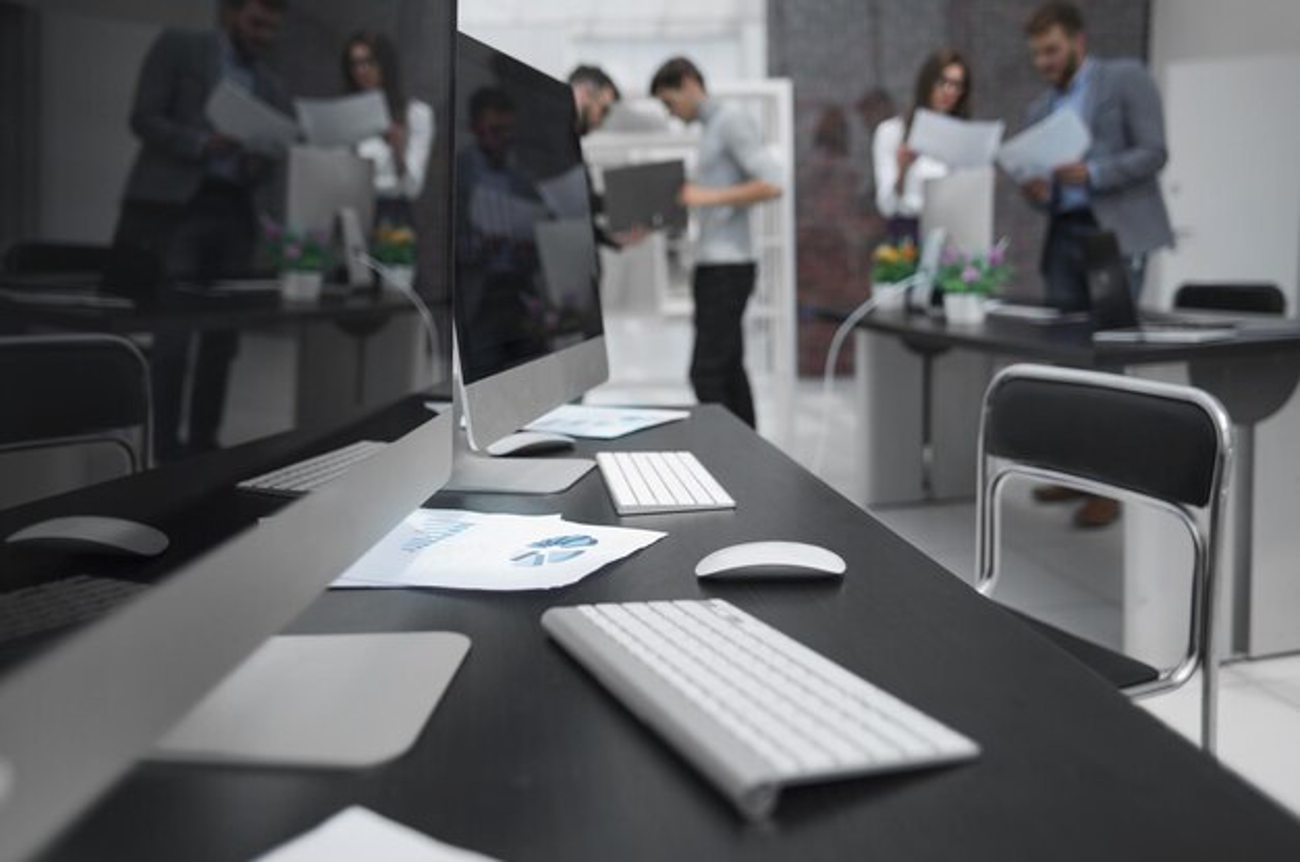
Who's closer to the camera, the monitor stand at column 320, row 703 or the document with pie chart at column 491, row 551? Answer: monitor stand
